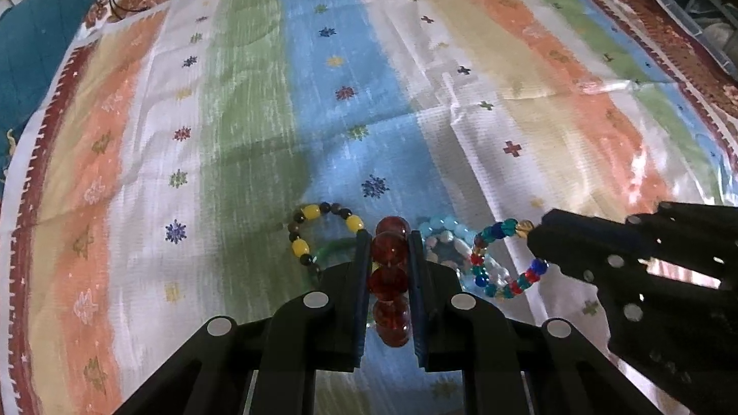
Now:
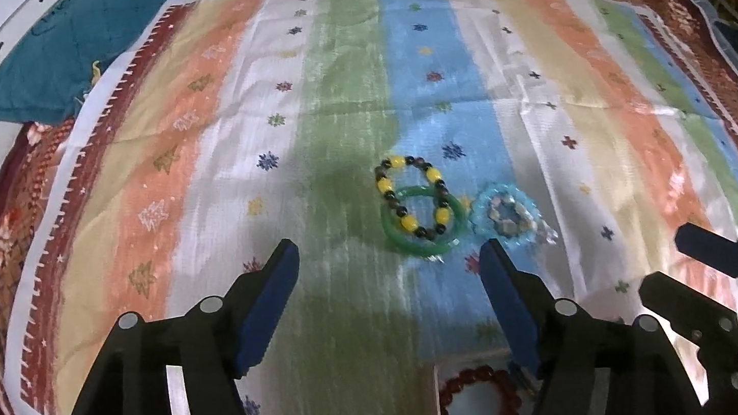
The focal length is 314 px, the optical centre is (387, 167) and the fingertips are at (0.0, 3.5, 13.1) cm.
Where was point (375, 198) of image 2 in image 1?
[294, 263]
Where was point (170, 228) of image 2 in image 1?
[103, 320]
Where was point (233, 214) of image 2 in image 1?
[153, 301]
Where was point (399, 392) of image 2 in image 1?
out of view
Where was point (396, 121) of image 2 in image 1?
[305, 160]
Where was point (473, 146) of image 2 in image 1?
[398, 176]
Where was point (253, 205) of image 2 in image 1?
[169, 290]
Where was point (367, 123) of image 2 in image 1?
[273, 167]
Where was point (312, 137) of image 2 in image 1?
[215, 196]
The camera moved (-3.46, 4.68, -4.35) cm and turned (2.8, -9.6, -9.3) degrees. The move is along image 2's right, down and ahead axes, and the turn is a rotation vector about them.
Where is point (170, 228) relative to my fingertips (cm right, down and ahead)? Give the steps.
In image 1: (103, 320)
Lens distortion: too large to triangulate
Estimated depth ≈ 24.1 cm
Right of the camera ≈ -20.5 cm
Down from the camera ≈ 5.7 cm
From the fingertips = (right, down, depth) - fingertips = (-20.5, 5.7, 24.1) - (0.0, 3.5, 13.1) = (-20.5, 2.2, 11.0) cm
Is that point where the fingertips would close? no
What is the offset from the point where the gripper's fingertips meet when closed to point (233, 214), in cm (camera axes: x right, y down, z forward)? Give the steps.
In image 1: (153, 301)
Lens distortion: too large to triangulate
Estimated depth ≈ 25.4 cm
Right of the camera ≈ -13.8 cm
Down from the camera ≈ 4.2 cm
From the fingertips = (right, down, depth) - fingertips = (-13.8, 4.2, 25.4) - (0.0, 3.5, 13.1) = (-13.8, 0.7, 12.3) cm
Is that point where the fingertips would close? no
